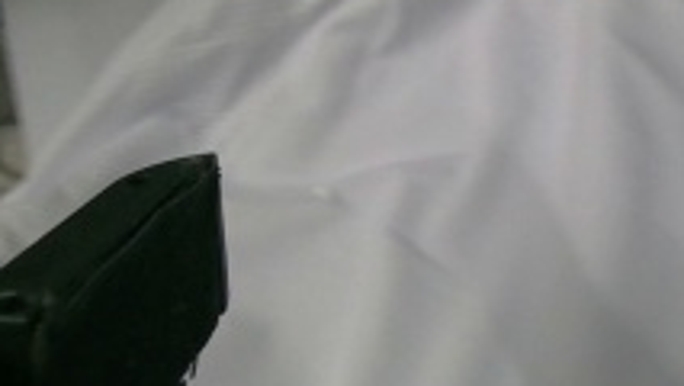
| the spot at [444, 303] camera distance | 16.5 cm |
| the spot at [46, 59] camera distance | 30.1 cm |
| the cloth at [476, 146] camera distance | 17.8 cm |
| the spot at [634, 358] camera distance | 13.8 cm |
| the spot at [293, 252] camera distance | 19.4 cm |
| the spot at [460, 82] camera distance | 19.0 cm |
